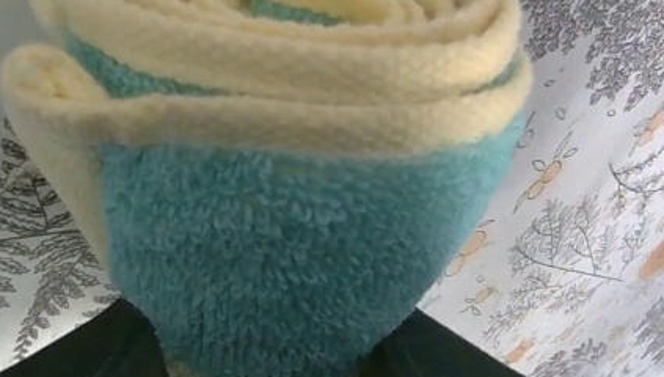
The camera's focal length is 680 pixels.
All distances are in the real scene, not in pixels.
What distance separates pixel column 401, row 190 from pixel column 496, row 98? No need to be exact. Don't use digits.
two centimetres
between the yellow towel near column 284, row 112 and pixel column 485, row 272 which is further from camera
pixel column 485, row 272
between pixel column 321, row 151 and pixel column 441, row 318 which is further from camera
pixel column 441, row 318
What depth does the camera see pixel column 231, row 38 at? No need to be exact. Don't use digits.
eight centimetres
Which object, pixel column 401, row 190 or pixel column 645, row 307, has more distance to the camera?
pixel column 645, row 307
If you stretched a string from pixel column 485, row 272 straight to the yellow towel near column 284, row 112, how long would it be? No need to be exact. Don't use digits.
nineteen centimetres
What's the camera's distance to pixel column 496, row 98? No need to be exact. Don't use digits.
nine centimetres
